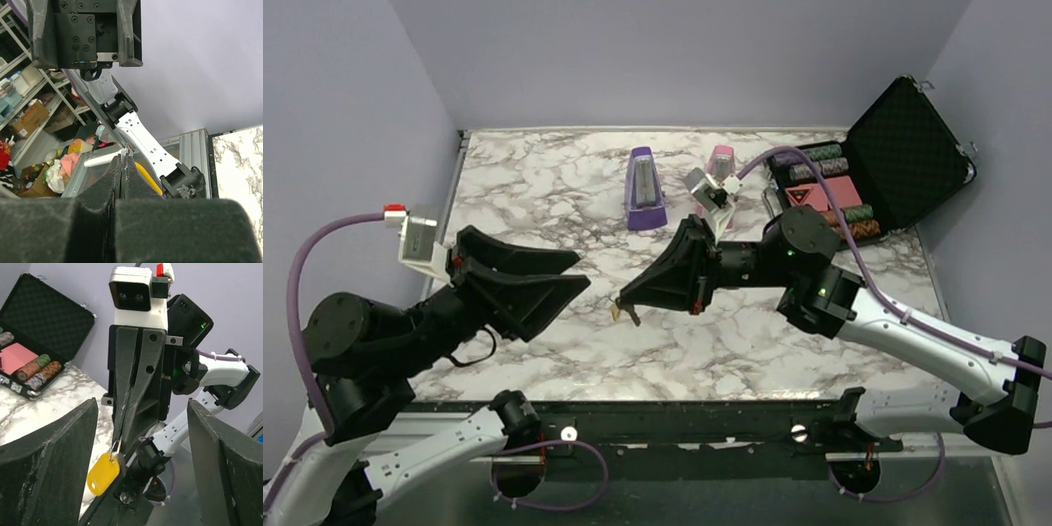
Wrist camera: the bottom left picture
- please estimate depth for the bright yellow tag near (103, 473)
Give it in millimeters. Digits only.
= 213
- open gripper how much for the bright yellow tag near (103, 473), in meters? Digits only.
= 0.02
